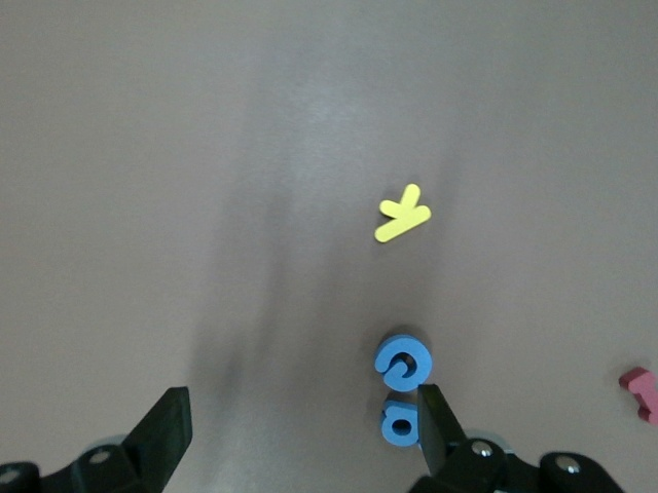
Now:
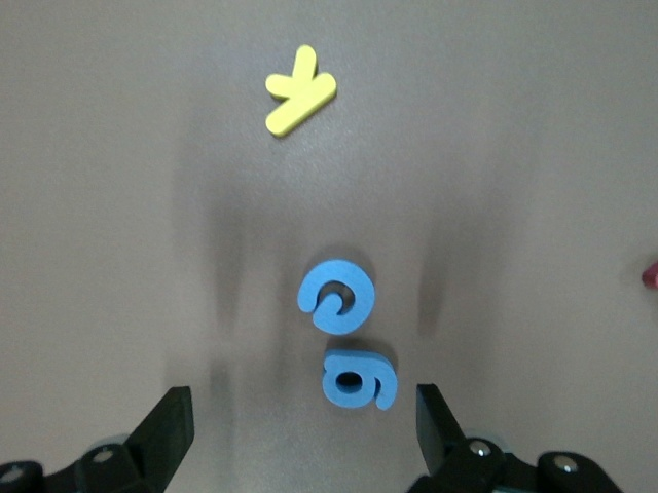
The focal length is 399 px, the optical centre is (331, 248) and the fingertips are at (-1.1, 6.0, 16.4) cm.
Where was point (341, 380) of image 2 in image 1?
[396, 424]
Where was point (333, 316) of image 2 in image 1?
[399, 378]
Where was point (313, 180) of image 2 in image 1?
[400, 276]
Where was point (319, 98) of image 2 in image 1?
[416, 222]
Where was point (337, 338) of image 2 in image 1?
[398, 393]
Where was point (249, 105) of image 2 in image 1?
[363, 217]
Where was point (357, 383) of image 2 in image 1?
[406, 428]
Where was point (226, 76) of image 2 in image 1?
[351, 194]
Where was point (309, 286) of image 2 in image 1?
[386, 353]
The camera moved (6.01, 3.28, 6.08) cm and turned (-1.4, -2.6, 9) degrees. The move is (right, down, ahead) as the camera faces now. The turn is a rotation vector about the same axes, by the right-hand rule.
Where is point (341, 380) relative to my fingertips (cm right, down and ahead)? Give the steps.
Same point in image 1: (396, 424)
Lens distortion: small
Without the rotation = (396, 424) rotated by (1.4, 2.6, -9) degrees = (440, 401)
Shift in x = 440 - 341 = 99 px
Pixels from centre = 440 - 331 = 109 px
Depth = (focal length · move right - pixels from centre · move ahead) / shift = (399 · 6.01 - 109 · 6.08) / 99 = (2397.99 - 662.72) / 99 = 1735.27 / 99 = 17.5 cm
Right of the camera = (x - centre x) · depth / focal length = (341 - 331) · 17.5 / 399 = 0.4 cm
Down from the camera = (y - centre y) · depth / focal length = (380 - 248) · 17.5 / 399 = 5.8 cm
Offset = (right, down, depth) - fingertips = (0.4, 5.8, 17.5) - (-1.1, 6.0, 16.4) = (1.5, -0.2, 1.1) cm
Between the fingers? maybe
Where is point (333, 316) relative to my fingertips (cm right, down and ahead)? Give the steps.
Same point in image 1: (399, 378)
Lens distortion: small
Without the rotation = (399, 378) rotated by (1.4, 2.6, -9) degrees = (436, 355)
Shift in x = 436 - 333 = 103 px
Pixels from centre = 436 - 331 = 105 px
Depth = (focal length · move right - pixels from centre · move ahead) / shift = (399 · 6.01 - 105 · 6.08) / 103 = (2397.99 - 638.4) / 103 = 1759.59 / 103 = 17.1 cm
Right of the camera = (x - centre x) · depth / focal length = (333 - 331) · 17.1 / 399 = 0.1 cm
Down from the camera = (y - centre y) · depth / focal length = (316 - 248) · 17.1 / 399 = 2.9 cm
Offset = (right, down, depth) - fingertips = (0.1, 2.9, 17.1) - (-1.1, 6.0, 16.4) = (1.2, -3.1, 0.7) cm
Between the fingers? no
